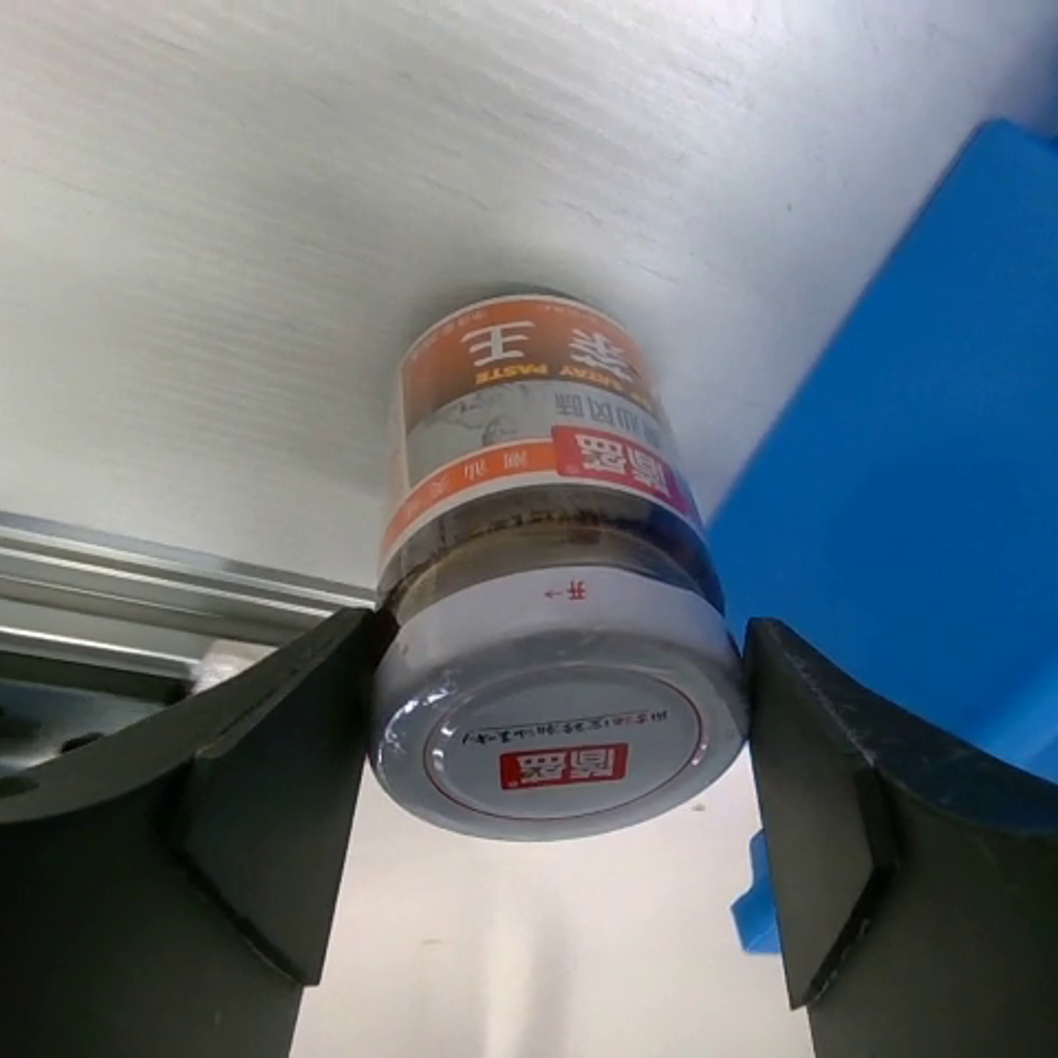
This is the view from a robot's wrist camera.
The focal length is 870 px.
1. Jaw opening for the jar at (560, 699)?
roughly 5.3 centimetres
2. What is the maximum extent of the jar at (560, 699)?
That's around 10.6 centimetres.
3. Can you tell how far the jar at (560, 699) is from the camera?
It's 12.3 centimetres away.
